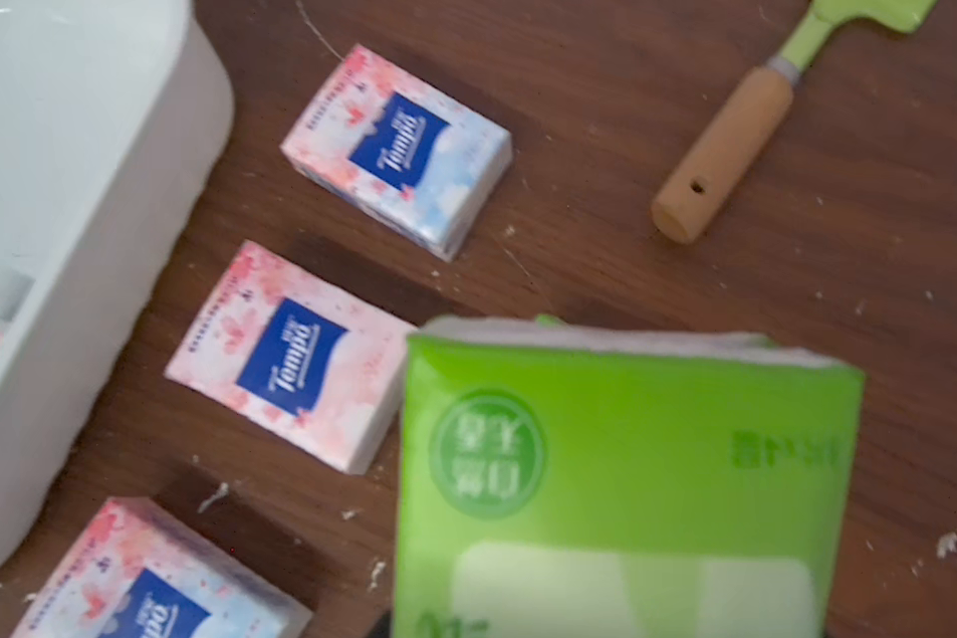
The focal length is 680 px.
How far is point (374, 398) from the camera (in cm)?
24.0
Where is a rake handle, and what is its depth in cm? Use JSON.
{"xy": [691, 196], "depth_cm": 27.6}
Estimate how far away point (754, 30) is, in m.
0.33
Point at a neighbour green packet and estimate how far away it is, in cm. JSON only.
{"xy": [625, 472], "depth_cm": 6.8}
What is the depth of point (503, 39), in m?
0.33
